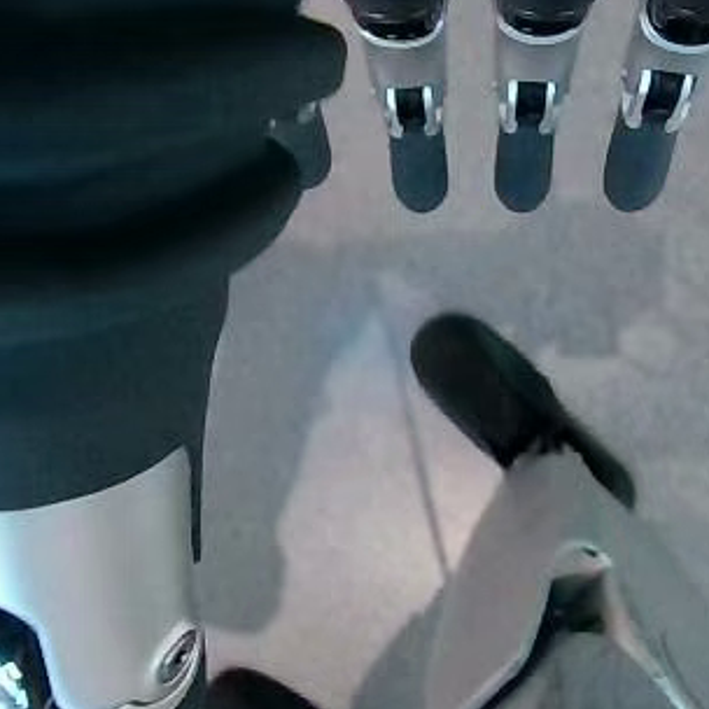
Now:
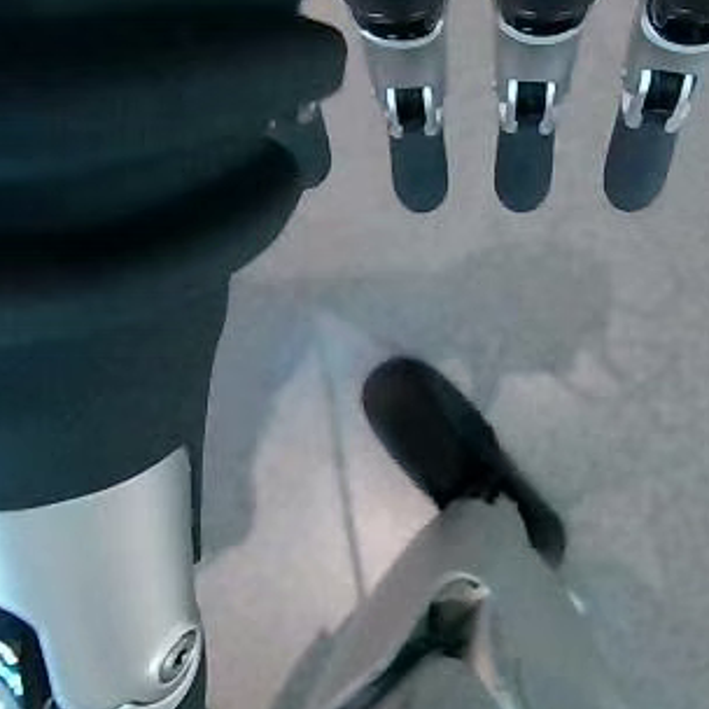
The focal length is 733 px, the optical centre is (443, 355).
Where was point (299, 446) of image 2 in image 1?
[352, 414]
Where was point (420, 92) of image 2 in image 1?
on the gripper
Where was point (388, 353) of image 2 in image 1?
[434, 310]
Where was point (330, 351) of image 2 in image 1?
[376, 311]
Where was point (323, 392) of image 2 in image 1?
[372, 358]
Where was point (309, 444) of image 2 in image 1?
[362, 411]
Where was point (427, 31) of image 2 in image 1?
on the gripper
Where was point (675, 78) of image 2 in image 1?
on the gripper
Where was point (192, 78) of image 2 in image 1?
on the gripper
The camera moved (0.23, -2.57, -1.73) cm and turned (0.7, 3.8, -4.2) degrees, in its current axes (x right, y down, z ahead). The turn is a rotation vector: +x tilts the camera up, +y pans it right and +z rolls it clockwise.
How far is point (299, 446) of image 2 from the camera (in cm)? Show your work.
Match in image 1: (352, 414)
Lens distortion: small
Corrected for the turn = (352, 414) rotated by (-0.7, -3.8, 4.2) degrees = (298, 415)
Disparity in y = 415 - 446 = -31 px
Pixels from centre = 415 - 355 = 60 px
Depth = (focal length × move down - pixels from centre × move ahead) / disparity = (733 × (-2.57) - 60 × (-1.73)) / (-31) = (-1883.81 - (-103.8)) / (-31) = -1780.01 / (-31) = 57.4 cm
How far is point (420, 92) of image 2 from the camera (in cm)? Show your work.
Match in image 1: it moves with the camera, so can't triangulate
Estimated depth ≈ 16.7 cm
